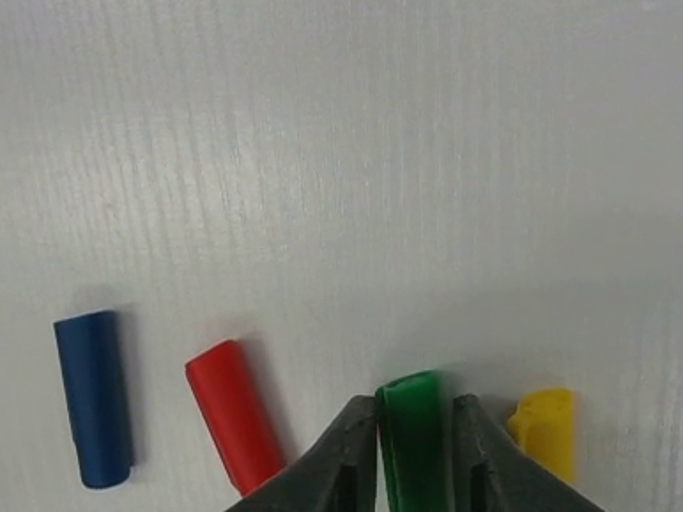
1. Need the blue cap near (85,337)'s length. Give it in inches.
1.6
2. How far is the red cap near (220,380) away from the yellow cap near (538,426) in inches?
2.7
